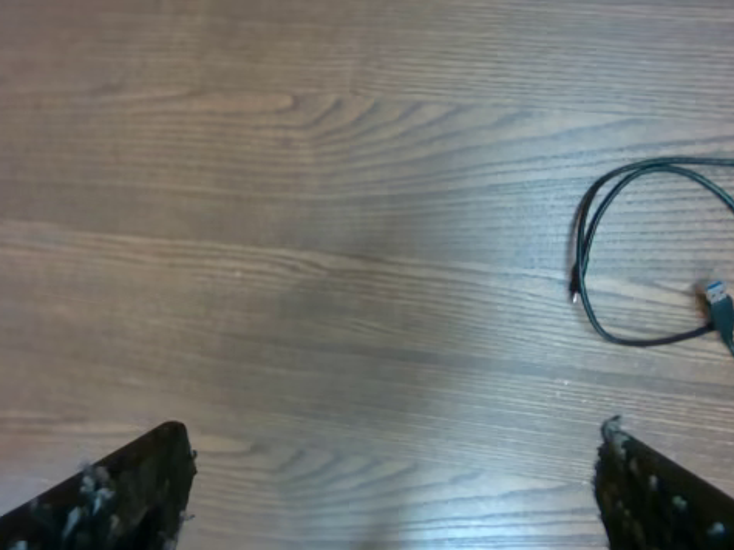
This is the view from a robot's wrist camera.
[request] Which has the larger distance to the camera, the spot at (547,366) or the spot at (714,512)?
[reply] the spot at (547,366)
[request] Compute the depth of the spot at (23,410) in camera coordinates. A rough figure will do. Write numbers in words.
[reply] four hundred fifty-four millimetres
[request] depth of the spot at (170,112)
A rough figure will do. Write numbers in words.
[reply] four hundred twenty-one millimetres
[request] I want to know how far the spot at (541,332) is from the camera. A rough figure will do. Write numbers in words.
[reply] three hundred seventy-eight millimetres
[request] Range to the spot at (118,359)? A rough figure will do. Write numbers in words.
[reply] four hundred thirty-seven millimetres
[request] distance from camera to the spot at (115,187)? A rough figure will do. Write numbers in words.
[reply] four hundred thirty-two millimetres
